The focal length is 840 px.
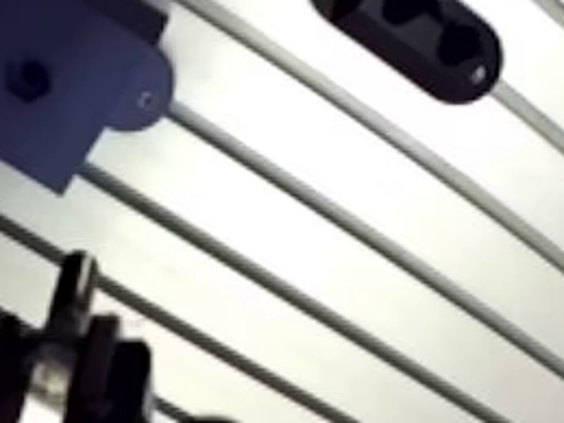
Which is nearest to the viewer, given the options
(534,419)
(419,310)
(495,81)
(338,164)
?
(495,81)

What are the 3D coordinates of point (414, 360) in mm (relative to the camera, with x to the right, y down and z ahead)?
(74, 82, 456)

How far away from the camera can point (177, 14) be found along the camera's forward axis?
1.241 feet

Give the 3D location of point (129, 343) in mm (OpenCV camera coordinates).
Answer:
(-30, 26, 163)

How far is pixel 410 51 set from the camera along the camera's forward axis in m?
0.361

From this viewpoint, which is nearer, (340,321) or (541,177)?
(541,177)

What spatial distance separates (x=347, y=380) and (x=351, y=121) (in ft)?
0.491

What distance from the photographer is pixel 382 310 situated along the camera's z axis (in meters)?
0.444

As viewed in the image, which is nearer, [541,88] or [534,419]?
[541,88]

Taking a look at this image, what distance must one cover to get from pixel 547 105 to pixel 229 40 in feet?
0.525

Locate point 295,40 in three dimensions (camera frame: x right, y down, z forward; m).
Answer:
(0.007, -0.080, 0.385)

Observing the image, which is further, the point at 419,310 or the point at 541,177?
the point at 419,310

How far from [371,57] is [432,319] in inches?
5.80

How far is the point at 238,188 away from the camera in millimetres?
412

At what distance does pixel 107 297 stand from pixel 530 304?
0.230m

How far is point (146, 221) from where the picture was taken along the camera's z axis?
0.417 meters

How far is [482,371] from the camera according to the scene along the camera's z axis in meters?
0.463

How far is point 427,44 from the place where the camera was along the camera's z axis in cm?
35.9

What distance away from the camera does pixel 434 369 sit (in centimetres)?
46.0

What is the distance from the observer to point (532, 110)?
410 millimetres

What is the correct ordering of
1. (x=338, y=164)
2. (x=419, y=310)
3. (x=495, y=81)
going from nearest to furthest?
(x=495, y=81) → (x=338, y=164) → (x=419, y=310)

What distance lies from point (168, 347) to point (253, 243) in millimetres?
78

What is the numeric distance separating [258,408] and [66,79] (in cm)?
23.3
